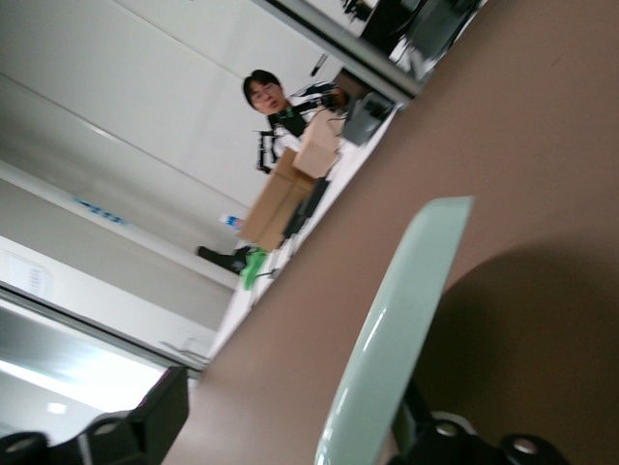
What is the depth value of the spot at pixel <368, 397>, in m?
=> 0.131
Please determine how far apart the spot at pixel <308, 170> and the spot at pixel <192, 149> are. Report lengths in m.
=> 1.908
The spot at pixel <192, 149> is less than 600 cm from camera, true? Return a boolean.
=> true
